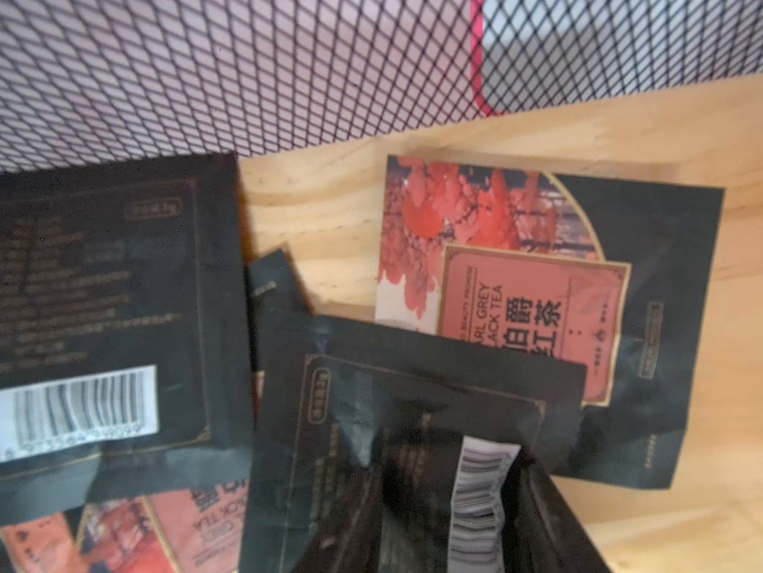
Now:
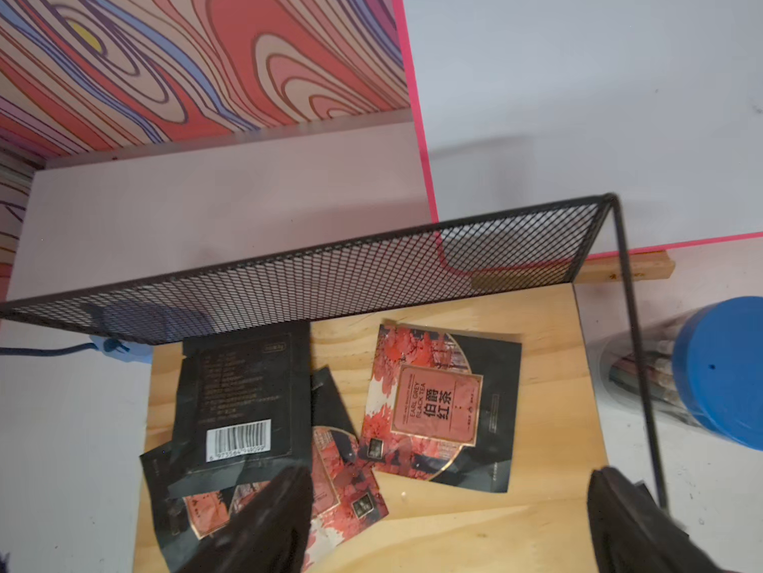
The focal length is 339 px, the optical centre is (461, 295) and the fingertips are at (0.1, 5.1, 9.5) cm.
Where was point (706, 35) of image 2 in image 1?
out of view
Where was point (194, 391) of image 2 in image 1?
out of view
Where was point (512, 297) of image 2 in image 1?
[683, 99]
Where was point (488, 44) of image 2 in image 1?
out of view
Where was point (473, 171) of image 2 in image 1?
out of view
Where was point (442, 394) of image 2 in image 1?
[540, 307]
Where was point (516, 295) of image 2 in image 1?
[690, 94]
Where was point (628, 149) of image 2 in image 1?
out of view
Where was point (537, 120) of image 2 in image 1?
out of view
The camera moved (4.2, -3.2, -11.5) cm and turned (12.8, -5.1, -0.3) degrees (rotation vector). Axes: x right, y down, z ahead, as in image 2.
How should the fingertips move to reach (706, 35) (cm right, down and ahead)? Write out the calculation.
Same point in image 1: out of view, so can't triangulate
Depth ≈ 20.0 cm
Right of the camera ≈ 14.5 cm
Down from the camera ≈ -14.3 cm
Offset = (right, down, depth) - fingertips = (14.5, -14.3, 20.0) - (0.1, 5.1, 9.5) = (14.4, -19.4, 10.5) cm
If I closed now, would that point be between the fingertips? no
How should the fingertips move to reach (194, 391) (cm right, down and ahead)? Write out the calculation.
Same point in image 1: out of view, so can't triangulate
Depth ≈ 21.2 cm
Right of the camera ≈ -16.7 cm
Down from the camera ≈ 5.6 cm
Offset = (right, down, depth) - fingertips = (-16.7, 5.6, 21.2) - (0.1, 5.1, 9.5) = (-16.8, 0.5, 11.7) cm
If I closed now, would that point be between the fingertips? no
